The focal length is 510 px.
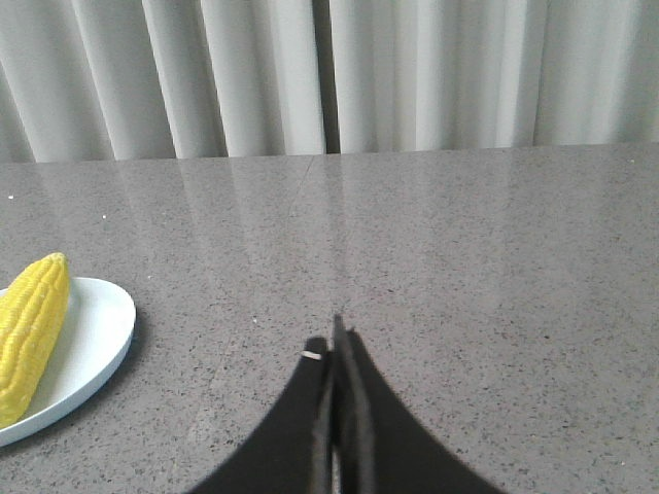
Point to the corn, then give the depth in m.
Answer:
(31, 329), 0.363 m

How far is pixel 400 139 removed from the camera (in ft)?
2.517

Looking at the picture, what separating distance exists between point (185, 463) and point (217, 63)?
58.6 centimetres

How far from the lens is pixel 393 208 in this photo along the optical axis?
1.906 feet

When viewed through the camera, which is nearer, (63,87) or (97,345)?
(97,345)

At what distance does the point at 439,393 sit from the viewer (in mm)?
330

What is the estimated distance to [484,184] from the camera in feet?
2.032

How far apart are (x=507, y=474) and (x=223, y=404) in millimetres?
177

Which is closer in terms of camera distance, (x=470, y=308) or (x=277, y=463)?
(x=277, y=463)

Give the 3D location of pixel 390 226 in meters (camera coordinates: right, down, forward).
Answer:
(0.069, -0.009, 0.541)

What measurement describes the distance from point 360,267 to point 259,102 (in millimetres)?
407

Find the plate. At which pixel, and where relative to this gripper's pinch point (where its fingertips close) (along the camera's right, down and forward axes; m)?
(93,340), offset (-0.188, 0.051, 0.288)

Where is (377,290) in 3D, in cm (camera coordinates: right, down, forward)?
(4.4, 4.8, 43.8)

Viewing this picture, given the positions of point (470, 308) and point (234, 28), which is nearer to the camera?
point (470, 308)

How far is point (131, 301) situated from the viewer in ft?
1.370

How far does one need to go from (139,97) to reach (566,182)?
0.622m

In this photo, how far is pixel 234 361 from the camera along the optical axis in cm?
37.2

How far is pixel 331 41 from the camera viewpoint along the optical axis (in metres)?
0.719

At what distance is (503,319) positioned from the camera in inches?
15.40
